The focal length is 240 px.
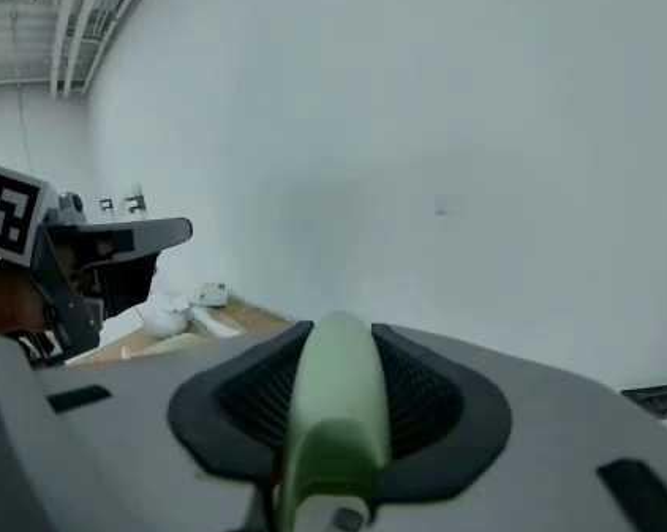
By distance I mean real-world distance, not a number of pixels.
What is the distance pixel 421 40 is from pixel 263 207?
2.035 feet

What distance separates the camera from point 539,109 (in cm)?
28.7

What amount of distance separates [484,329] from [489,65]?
58.0cm

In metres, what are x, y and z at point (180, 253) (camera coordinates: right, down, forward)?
(-0.780, -0.037, 1.125)

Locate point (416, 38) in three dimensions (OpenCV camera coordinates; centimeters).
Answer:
(16.9, -45.5, 32.9)

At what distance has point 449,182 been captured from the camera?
43.4 centimetres

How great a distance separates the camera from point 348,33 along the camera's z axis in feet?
1.259

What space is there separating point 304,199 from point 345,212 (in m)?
0.127

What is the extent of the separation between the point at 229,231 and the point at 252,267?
159 millimetres

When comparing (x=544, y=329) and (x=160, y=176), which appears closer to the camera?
(x=544, y=329)

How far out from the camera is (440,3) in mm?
270

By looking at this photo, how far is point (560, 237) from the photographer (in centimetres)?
36.2

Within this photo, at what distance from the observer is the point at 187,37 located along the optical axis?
0.610 meters

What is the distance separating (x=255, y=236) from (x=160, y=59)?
41.05 inches

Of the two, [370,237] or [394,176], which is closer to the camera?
[394,176]

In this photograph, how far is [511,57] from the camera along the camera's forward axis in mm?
266

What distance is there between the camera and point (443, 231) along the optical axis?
48.2cm

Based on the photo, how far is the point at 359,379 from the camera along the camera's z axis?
0.094m

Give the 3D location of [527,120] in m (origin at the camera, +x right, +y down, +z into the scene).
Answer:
(0.363, -0.252, 0.308)

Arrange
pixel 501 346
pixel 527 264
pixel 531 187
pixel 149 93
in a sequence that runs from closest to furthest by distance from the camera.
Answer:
pixel 531 187 < pixel 527 264 < pixel 501 346 < pixel 149 93

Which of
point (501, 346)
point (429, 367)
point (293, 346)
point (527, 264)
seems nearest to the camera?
point (429, 367)

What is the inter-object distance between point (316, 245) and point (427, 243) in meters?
0.301
